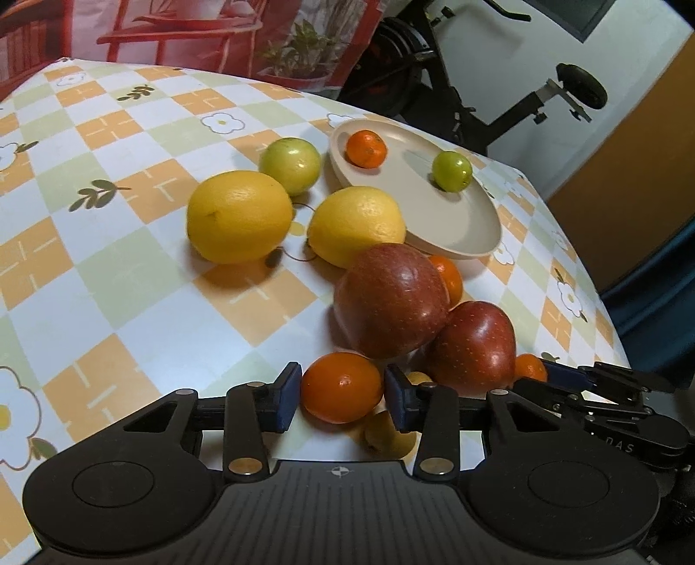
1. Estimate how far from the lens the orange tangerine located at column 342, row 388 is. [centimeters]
14 cm
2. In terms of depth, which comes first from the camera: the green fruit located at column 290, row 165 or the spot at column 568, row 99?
the green fruit located at column 290, row 165
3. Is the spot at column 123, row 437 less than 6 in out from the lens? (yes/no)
yes
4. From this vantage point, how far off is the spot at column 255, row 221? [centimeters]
16 cm
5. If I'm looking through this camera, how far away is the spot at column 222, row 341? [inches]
7 in
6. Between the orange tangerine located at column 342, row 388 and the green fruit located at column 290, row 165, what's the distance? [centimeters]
16 cm
